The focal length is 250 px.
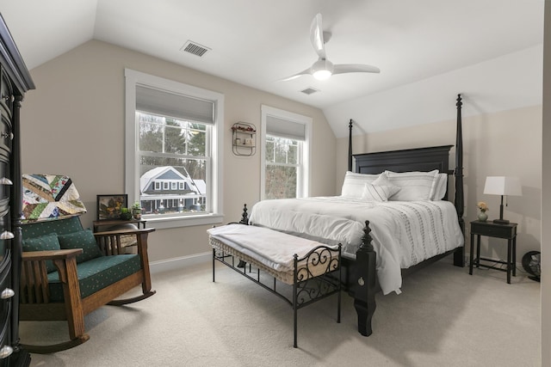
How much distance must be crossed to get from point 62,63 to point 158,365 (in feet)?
9.40

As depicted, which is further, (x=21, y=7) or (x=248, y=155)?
(x=248, y=155)

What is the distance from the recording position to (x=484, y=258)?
3443 mm

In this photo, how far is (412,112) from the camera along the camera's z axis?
13.2ft

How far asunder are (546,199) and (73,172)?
3.47m

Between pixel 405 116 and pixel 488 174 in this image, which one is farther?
pixel 405 116

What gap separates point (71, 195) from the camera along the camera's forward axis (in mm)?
2320

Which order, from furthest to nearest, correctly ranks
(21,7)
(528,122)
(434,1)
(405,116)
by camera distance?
(405,116) → (528,122) → (434,1) → (21,7)

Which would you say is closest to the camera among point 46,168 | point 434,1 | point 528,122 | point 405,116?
point 434,1

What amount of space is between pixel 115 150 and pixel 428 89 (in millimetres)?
4207

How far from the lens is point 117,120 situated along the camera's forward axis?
2820mm

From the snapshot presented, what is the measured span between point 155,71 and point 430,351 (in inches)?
148

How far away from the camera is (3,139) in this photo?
1.09 m

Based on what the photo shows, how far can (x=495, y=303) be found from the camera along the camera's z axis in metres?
2.32

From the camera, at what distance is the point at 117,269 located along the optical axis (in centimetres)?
199

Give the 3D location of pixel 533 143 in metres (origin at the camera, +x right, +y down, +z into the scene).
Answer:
(3.15, -0.49, 3.07)

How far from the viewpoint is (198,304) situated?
2277 millimetres

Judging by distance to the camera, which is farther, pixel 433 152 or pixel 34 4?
pixel 433 152

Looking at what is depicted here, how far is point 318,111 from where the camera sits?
501 centimetres

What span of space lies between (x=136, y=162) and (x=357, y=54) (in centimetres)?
289

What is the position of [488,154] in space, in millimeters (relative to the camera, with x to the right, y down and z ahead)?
(2886, -396, 3406)

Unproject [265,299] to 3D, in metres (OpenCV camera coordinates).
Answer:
(-0.09, 1.10, 2.39)

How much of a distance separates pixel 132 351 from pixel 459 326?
2.41m
